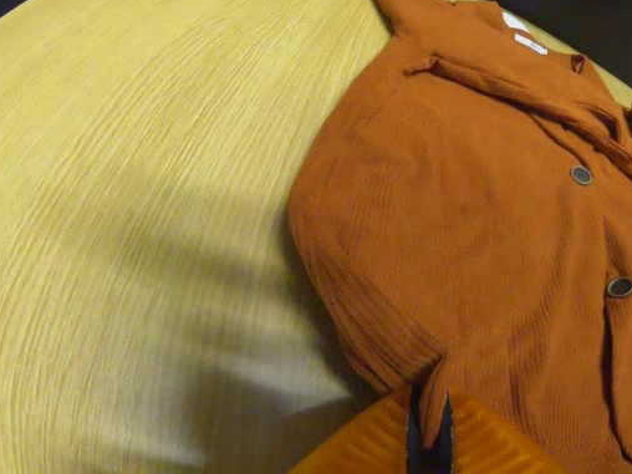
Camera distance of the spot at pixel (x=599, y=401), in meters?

0.186 m

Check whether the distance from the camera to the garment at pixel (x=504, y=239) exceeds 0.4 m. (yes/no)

No

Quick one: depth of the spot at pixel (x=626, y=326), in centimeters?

21.8 cm

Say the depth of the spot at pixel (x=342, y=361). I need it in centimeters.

18.8 cm

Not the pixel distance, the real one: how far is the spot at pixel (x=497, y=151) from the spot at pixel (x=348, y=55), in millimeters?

158 mm

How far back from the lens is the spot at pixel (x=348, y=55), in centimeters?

31.0 cm

